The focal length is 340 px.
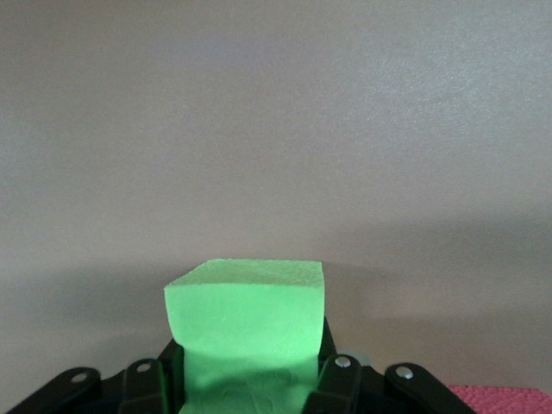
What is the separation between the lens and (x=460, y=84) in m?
0.17

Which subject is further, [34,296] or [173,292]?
[34,296]

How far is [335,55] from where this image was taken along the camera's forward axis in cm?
17.3

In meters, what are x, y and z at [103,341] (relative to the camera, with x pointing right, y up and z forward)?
(-0.102, -0.077, 0.192)

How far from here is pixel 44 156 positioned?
185 millimetres

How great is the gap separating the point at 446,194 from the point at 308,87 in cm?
9.1

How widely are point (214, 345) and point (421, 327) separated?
0.390 ft

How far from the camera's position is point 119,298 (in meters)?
0.19

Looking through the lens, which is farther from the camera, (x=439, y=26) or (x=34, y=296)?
(x=34, y=296)

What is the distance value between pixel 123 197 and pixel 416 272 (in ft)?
0.54

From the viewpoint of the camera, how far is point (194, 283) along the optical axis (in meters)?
0.12

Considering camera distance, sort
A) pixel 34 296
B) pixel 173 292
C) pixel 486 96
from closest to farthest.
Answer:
pixel 173 292, pixel 486 96, pixel 34 296

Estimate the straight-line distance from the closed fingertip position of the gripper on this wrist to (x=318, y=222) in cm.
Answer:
6.3

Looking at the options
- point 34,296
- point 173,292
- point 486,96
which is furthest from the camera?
point 34,296

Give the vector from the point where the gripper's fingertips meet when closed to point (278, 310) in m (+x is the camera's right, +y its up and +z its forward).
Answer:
(0.011, 0.024, -0.046)

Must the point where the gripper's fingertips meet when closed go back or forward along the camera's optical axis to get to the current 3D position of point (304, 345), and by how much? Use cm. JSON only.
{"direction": "back", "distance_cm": 4.6}

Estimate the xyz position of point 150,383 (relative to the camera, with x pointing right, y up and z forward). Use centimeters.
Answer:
(-3.9, -5.4, 10.2)

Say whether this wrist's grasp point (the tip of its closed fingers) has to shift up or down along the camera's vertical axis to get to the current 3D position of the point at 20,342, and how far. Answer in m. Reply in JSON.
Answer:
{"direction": "down", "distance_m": 0.020}

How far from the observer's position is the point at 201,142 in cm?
18.0

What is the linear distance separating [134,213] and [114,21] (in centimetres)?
10.4

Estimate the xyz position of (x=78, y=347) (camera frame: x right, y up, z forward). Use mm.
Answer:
(-117, -81, 194)

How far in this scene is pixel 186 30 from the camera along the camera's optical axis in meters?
0.18

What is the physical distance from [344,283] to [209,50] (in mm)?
144

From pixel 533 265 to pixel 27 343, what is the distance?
28.7 centimetres

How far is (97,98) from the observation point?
0.594ft

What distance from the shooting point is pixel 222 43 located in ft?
0.57
